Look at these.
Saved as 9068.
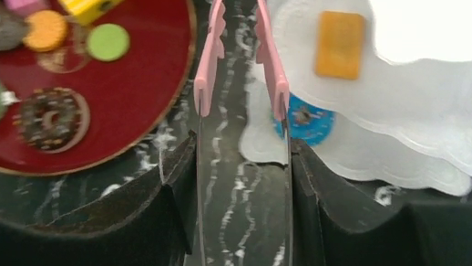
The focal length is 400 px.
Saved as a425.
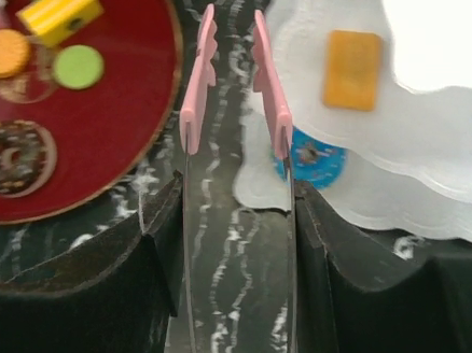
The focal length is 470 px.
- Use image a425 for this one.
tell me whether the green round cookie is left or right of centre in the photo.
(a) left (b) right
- a
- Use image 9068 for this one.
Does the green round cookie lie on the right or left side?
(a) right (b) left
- b
